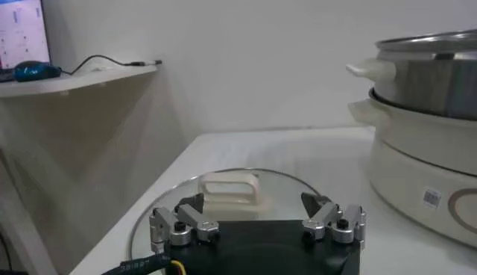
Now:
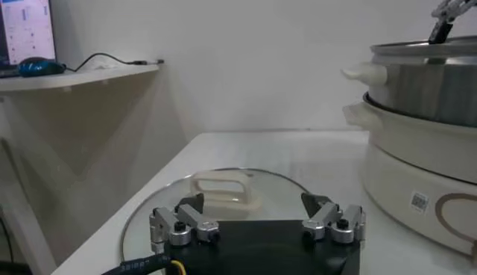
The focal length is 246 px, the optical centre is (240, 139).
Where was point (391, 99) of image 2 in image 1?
[399, 95]
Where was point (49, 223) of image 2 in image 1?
[48, 229]
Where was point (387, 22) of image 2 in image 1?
[386, 18]
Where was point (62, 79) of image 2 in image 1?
[59, 83]
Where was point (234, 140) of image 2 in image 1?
[235, 140]
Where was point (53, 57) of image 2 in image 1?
[47, 60]
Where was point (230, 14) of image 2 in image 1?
[228, 13]
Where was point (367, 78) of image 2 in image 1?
[374, 75]
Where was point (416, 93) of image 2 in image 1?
[426, 88]
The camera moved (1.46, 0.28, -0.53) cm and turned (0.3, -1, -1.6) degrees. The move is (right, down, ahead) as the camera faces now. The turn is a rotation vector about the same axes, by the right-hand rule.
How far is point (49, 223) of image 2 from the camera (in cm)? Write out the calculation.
In image 1: (48, 229)
Lens distortion: small
Without the rotation = (48, 229) rotated by (-0.3, 1, 1.6) degrees = (52, 224)
Parallax in x = 52 − 49 = 3 px, too small to triangulate
Estimated depth ≈ 102.7 cm
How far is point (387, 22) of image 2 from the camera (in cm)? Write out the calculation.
In image 1: (386, 18)
Lens distortion: small
Without the rotation = (386, 18) rotated by (-0.3, 1, 1.6) degrees = (395, 23)
Parallax in x = 395 − 387 = 8 px, too small to triangulate
Estimated depth ≈ 55.8 cm
